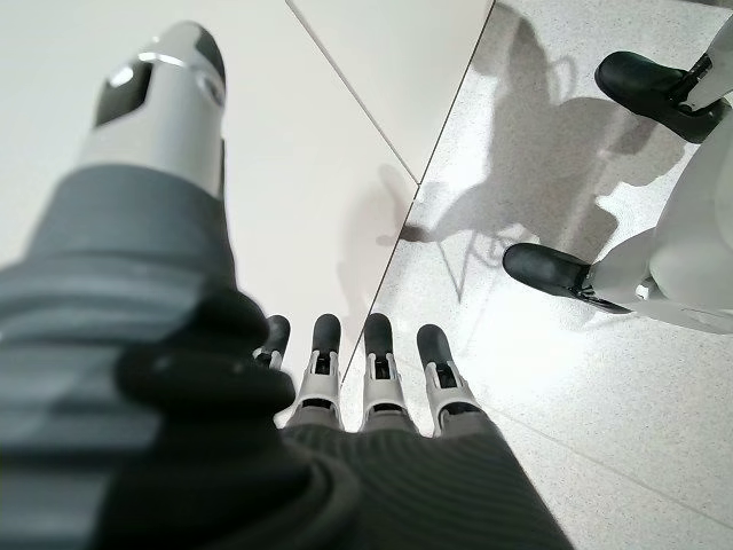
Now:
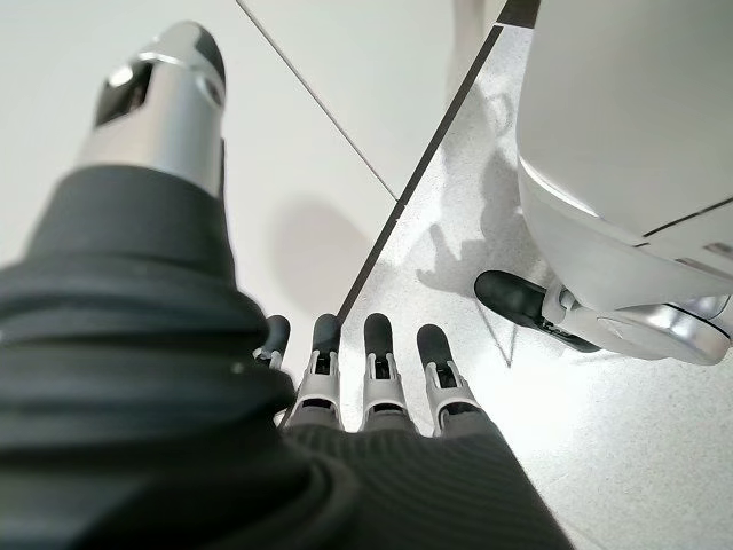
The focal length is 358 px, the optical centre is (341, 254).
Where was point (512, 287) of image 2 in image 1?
[543, 258]
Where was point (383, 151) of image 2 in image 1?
[410, 139]
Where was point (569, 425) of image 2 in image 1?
[606, 383]
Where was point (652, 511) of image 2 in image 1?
[687, 449]
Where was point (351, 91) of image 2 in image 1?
[388, 84]
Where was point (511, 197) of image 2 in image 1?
[531, 165]
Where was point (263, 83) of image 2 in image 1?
[317, 99]
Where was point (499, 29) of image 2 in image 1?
out of view
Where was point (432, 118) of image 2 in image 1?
[450, 92]
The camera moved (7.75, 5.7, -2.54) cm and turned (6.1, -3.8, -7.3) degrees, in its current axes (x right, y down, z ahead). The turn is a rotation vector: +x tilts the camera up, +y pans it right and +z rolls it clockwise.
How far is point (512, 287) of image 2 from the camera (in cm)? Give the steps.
Same point in image 1: (543, 258)
Lens distortion: small
Without the rotation = (543, 258) rotated by (-6.1, 3.8, 7.3) degrees = (573, 326)
Shift in x = 573 − 512 = 61 px
Pixels from centre = 573 − 341 = 232 px
Depth = (focal length × move right − pixels from centre × move ahead) / shift = (358 × 7.75 − 232 × (-2.54)) / 61 = (2774.5 − (-589.28)) / 61 = 3363.78 / 61 = 55.1 cm
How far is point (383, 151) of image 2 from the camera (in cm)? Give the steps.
Same point in image 1: (410, 139)
Lens distortion: small
Without the rotation = (410, 139) rotated by (-6.1, 3.8, 7.3) degrees = (444, 189)
Shift in x = 444 − 383 = 61 px
Pixels from centre = 444 − 341 = 103 px
Depth = (focal length × move right − pixels from centre × move ahead) / shift = (358 × 7.75 − 103 × (-2.54)) / 61 = (2774.5 − (-261.62)) / 61 = 3036.12 / 61 = 49.8 cm
